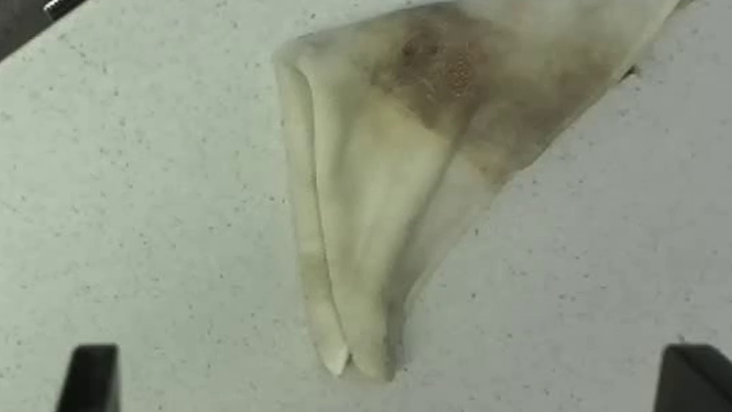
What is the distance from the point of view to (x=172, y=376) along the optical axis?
0.54m

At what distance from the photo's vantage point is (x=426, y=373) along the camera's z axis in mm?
580

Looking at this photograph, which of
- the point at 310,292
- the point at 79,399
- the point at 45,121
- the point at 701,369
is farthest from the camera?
the point at 310,292

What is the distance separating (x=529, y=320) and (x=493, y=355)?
0.03 m

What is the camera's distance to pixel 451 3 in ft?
1.71

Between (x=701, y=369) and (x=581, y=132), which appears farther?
(x=581, y=132)

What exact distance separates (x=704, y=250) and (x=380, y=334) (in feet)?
0.64

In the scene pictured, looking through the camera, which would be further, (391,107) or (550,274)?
(550,274)

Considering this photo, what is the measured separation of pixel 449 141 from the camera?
53.0cm

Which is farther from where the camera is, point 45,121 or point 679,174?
point 679,174

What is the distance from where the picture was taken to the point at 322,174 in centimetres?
51.7

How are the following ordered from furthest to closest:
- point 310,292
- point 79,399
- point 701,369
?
point 310,292
point 701,369
point 79,399

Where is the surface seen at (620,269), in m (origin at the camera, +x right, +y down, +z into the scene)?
(0.140, 0.036, 0.594)

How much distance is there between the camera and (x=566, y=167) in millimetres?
569

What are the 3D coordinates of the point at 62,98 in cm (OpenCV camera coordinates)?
(-15.3, -5.5, 48.8)

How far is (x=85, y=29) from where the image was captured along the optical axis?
483mm

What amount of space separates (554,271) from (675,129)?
0.10m

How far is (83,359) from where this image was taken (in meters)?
0.14

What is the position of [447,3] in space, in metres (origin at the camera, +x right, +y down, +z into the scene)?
(0.039, -0.102, 0.522)

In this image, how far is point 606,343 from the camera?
0.60 metres

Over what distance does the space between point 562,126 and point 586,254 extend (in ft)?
0.26

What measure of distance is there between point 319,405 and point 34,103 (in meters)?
0.23

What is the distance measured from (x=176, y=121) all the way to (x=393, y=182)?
0.12 meters
